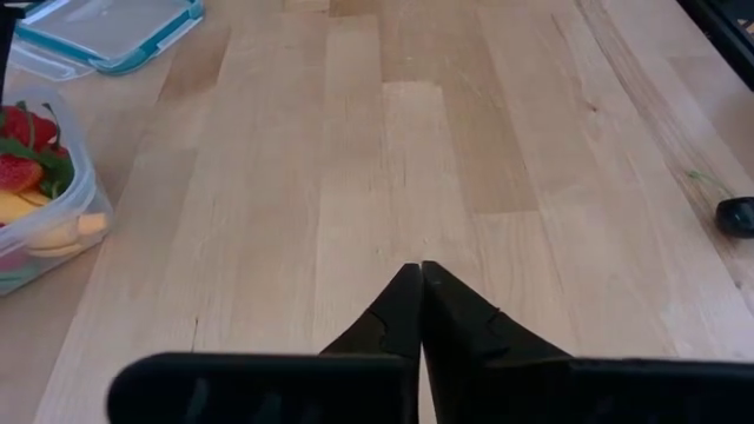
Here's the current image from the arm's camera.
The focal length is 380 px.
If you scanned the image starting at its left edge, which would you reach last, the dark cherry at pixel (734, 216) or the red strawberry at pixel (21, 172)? The dark cherry.
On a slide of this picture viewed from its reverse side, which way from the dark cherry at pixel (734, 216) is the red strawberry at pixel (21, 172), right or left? Right.
